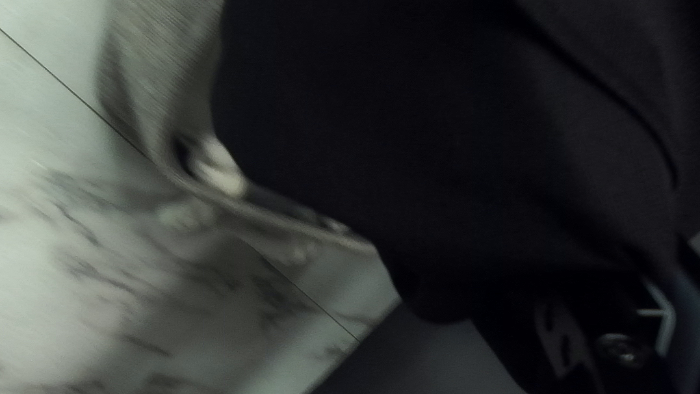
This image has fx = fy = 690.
**Question:** closer to camera: the surface at (548, 313) or the basket at pixel (168, 24)?
**Answer:** The surface at (548, 313).

**Question:** closer to camera: the surface at (658, 298) or the surface at (271, 393)?
**Answer:** The surface at (658, 298).

**Question:** closer to camera: the surface at (14, 25) or the surface at (494, 131)?
**Answer:** The surface at (494, 131).

**Question:** How far is the surface at (661, 30) from me, looking through this camera? (Unit: centimeters)
**Answer:** 13.1 centimetres.

